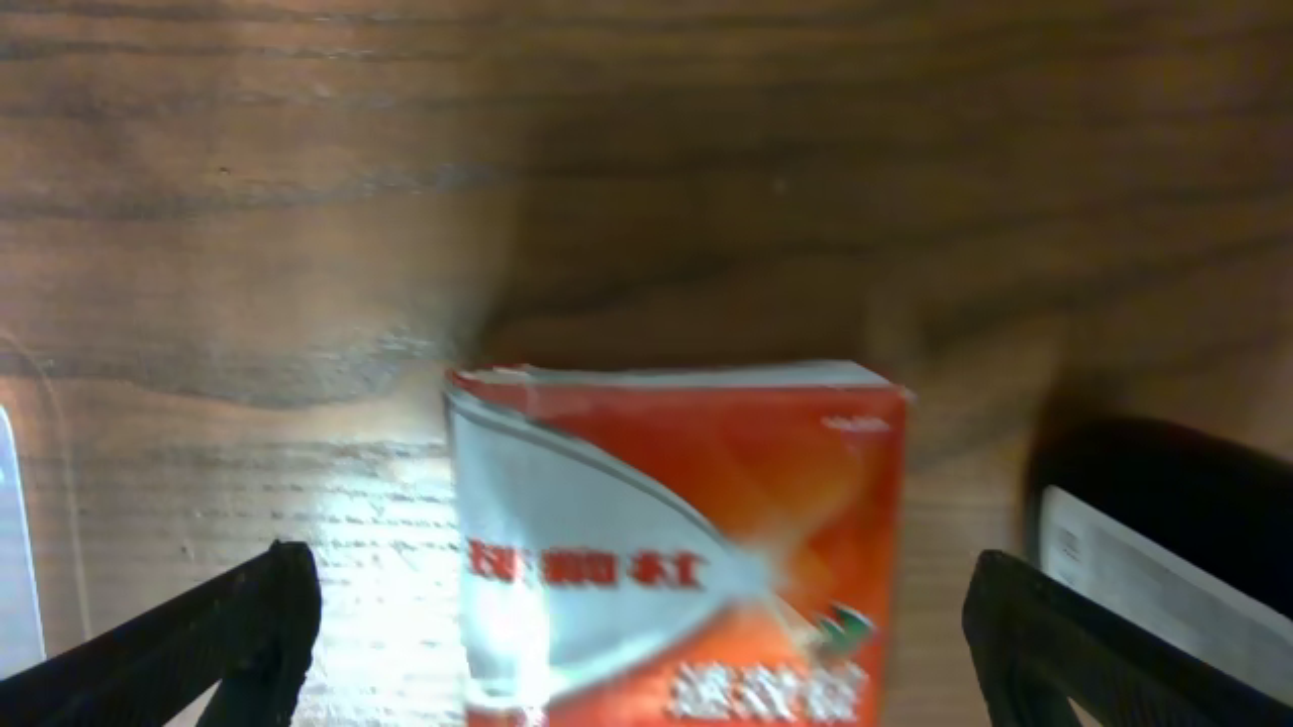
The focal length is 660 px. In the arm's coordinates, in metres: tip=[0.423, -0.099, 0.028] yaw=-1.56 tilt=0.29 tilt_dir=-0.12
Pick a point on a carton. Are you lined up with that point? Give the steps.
Carton: at (677, 554)
Where the gripper would land: (638, 582)
Gap right in the picture ≈ 0.006 m
Gap up in the picture ≈ 0.005 m
Picture right, in the arm's axes = (cos(yaw), sin(yaw)) = (cos(-1.56), sin(-1.56)) = (0.011, -1.000)
Picture up, in the arm's axes = (-sin(yaw), cos(yaw)) = (1.000, 0.011)
Move = gap right × picture right + gap up × picture up = 0.006 × (0.011, -1.000) + 0.005 × (1.000, 0.011) = (0.005, -0.006) m
New position = tip + move = (0.423, -0.099) + (0.005, -0.006) = (0.428, -0.105) m
Distance to move = √(0.005² + (-0.006)²) = 0.008 m
Lined up (within 0.02 m)? 0.008 < 0.02, so yes
